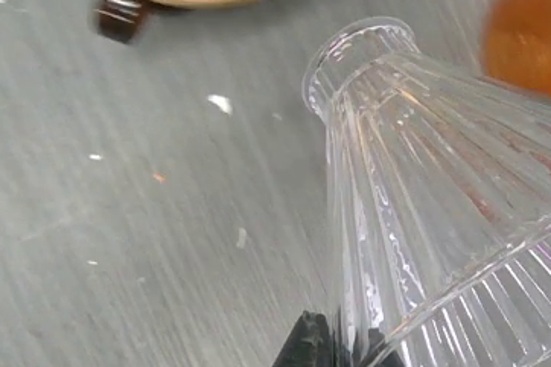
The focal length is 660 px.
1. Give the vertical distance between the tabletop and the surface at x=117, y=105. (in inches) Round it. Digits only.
0
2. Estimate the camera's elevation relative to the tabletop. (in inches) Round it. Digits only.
13
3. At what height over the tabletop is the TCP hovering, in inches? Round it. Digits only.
7
